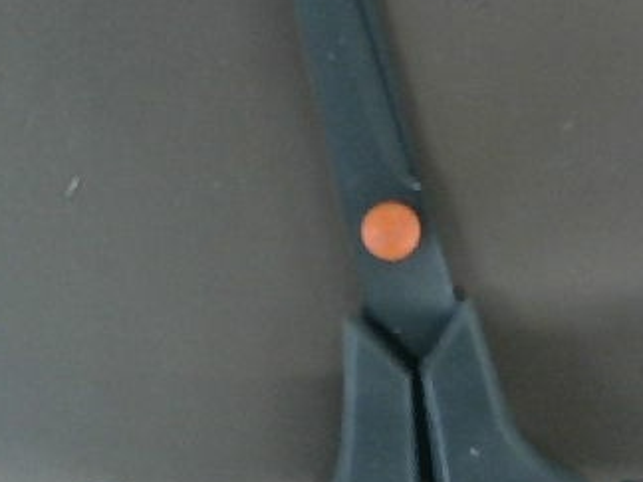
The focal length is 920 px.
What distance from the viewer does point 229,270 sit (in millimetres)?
166

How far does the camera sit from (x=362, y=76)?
15.5 centimetres

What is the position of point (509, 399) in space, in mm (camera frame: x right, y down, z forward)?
(34, 29, 169)

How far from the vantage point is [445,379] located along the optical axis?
16.1cm

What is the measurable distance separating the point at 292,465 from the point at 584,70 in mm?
89

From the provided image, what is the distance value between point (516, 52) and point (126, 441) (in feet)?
0.33

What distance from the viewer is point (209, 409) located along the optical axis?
0.563 ft

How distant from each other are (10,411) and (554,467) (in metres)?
0.10

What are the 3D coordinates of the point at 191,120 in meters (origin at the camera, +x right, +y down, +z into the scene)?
(-0.023, -0.021, 0.161)

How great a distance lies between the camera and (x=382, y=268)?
162 millimetres

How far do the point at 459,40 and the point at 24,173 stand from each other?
0.08 metres

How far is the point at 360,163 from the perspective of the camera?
15.9 cm

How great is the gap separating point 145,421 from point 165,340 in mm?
17

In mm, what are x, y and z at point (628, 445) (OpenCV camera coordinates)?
(56, 38, 169)

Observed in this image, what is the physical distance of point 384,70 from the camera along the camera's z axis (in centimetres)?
15.6

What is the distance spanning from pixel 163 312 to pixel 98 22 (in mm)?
53

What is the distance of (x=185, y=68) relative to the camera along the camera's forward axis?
159 millimetres

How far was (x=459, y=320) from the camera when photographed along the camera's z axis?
161 mm
